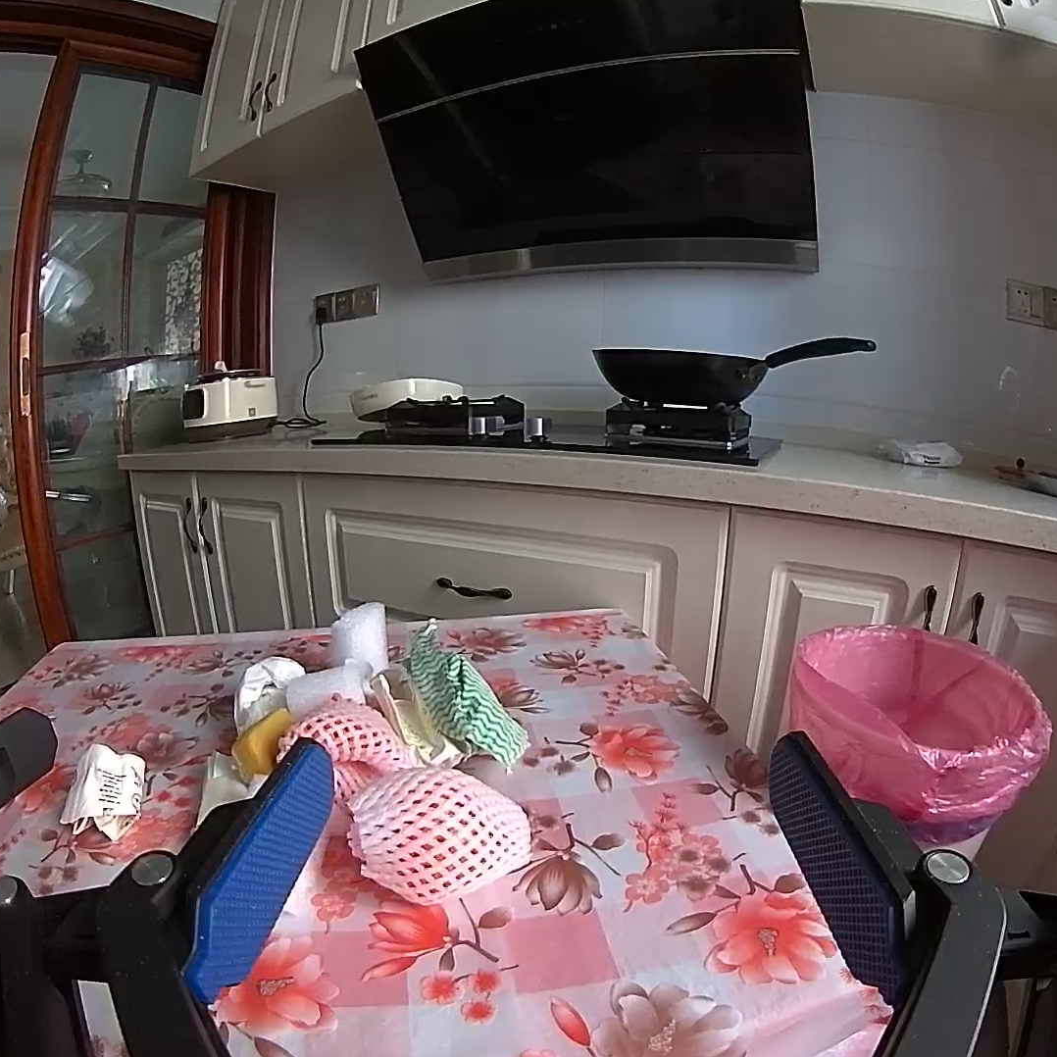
The estimated width of the green patterned cloth at pixel x=468, y=697 is 0.055 meters.
In this photo, of the pink liner at pixel x=919, y=722 and the printed paper scrap at pixel x=105, y=790, the more distant one is the pink liner.
